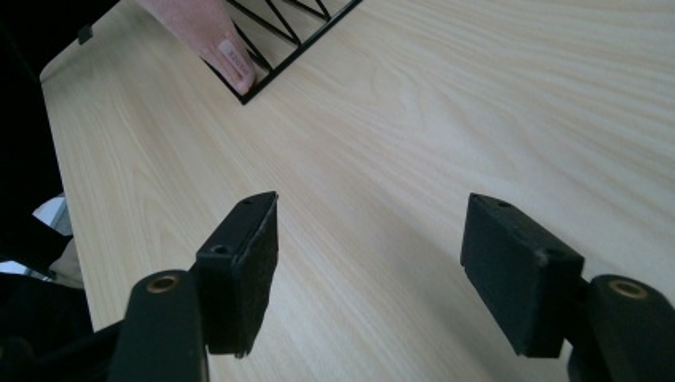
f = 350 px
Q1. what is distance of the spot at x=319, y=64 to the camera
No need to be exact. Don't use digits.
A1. Two hundred fifty-six millimetres

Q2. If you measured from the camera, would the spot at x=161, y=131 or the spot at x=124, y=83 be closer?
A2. The spot at x=161, y=131

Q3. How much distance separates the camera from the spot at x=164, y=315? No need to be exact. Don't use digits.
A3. Fifty-eight millimetres

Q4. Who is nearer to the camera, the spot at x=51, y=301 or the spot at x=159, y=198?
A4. The spot at x=159, y=198

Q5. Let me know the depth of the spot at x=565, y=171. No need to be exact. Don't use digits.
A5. One hundred fifty-six millimetres

